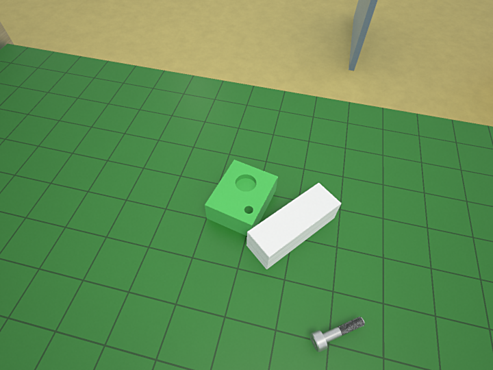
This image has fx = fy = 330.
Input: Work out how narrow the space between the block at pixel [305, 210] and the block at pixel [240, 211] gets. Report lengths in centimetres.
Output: 0.5 centimetres
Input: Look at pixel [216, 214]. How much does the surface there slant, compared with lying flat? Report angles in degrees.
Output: 90°
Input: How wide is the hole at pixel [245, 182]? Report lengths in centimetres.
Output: 2.7 centimetres
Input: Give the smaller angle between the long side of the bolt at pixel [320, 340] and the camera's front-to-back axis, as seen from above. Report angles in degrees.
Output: 66°
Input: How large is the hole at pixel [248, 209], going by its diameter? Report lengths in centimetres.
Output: 1.1 centimetres
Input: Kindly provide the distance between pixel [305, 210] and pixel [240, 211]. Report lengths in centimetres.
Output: 7.8 centimetres
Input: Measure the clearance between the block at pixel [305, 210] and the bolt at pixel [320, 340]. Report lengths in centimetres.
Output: 8.3 centimetres
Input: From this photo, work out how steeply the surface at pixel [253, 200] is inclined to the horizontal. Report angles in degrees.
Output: 0°
